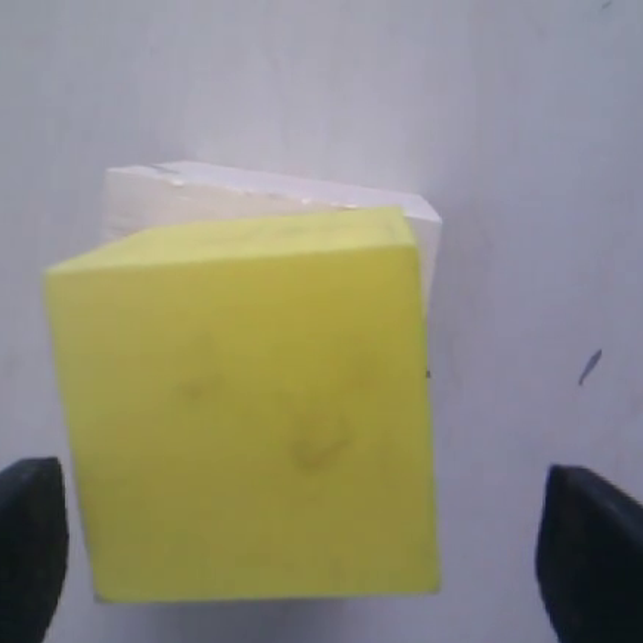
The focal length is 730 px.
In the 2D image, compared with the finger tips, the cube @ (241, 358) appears higher.
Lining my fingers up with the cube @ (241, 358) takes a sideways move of 1.1 cm left.
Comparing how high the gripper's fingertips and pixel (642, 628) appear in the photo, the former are higher.
